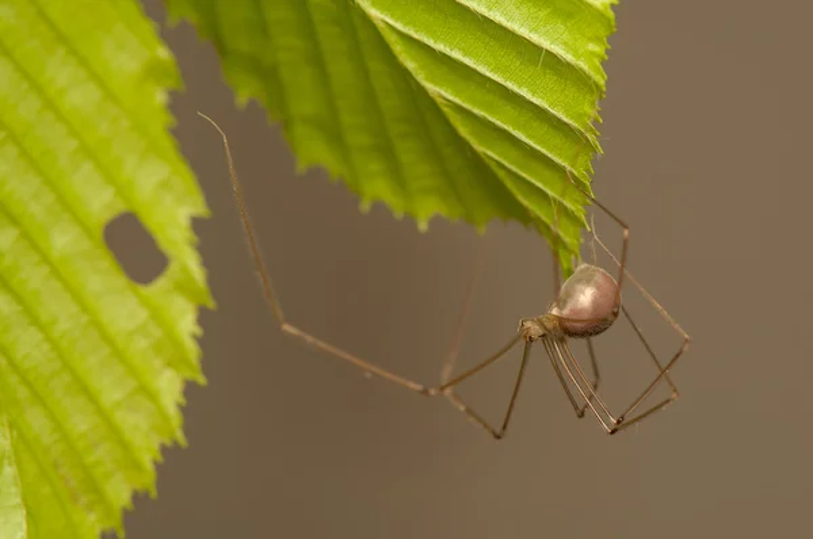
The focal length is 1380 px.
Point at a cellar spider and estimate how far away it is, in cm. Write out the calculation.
Pixel: (548, 328)
Edge pixels: (259, 275), (674, 364)
Span in the image = sqrt((674 - 259)^2 + (364 - 275)^2) = 424 px
Real span ≈ 2.2 cm
Depth = focal length * real span / span in the image = 1380 * 2.2 / 424 = 7.2 cm
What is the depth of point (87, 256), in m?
0.055
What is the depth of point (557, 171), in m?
0.056
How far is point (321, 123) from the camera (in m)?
0.059
